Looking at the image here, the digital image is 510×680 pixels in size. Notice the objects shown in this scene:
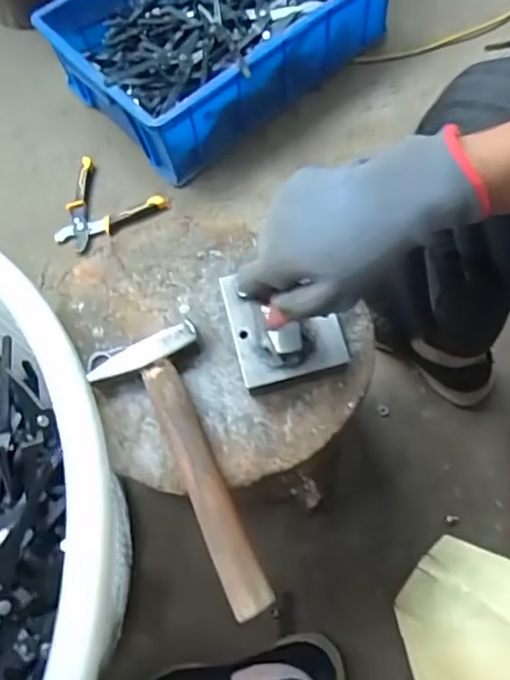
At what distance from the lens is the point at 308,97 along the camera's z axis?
92.6 cm

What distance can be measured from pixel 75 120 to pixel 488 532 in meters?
0.92

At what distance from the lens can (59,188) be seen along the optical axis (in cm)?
92.5

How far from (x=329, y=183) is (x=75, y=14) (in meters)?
0.80

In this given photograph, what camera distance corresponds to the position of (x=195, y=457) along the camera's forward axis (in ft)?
1.36

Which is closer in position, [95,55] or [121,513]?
[121,513]

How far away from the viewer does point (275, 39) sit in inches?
31.53

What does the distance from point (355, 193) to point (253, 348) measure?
0.18 meters

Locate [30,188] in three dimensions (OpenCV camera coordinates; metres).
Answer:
(-0.379, -0.256, 0.930)

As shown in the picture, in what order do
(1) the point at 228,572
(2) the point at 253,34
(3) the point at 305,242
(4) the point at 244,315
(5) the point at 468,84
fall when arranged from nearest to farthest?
(3) the point at 305,242 < (5) the point at 468,84 < (1) the point at 228,572 < (4) the point at 244,315 < (2) the point at 253,34

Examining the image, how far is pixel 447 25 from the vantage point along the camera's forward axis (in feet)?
3.64

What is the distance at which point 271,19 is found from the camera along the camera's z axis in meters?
0.83

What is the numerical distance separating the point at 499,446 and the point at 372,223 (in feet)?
1.79

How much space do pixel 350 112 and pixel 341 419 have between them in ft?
2.20

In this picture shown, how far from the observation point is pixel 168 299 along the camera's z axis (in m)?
0.48

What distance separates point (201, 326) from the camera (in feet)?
1.54

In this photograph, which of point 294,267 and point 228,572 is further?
point 228,572

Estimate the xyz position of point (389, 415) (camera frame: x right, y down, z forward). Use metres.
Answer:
(0.177, 0.097, 0.740)

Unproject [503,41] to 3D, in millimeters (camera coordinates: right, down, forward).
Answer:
(445, -534, 942)

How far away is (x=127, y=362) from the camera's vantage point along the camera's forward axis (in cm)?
44.5

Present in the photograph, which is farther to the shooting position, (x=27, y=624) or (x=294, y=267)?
(x=27, y=624)

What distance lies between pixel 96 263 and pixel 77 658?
0.30 meters

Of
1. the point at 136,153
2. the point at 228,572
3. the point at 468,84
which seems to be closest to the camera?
the point at 468,84
